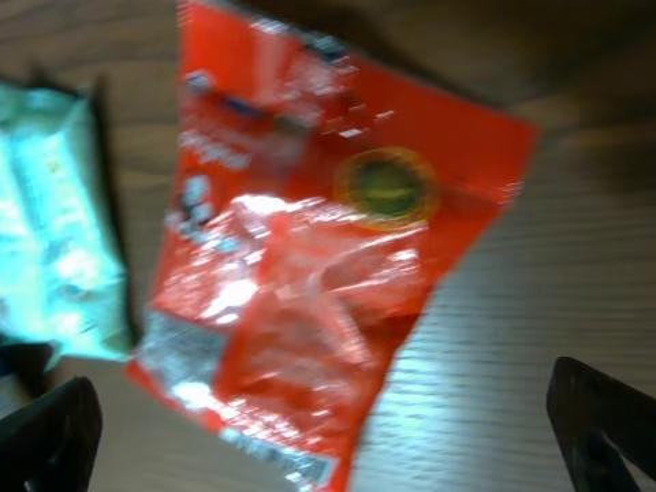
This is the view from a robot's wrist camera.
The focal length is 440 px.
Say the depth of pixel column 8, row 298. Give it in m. 0.202 m
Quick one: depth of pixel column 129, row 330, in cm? 21.4 cm
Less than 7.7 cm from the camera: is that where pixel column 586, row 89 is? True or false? false
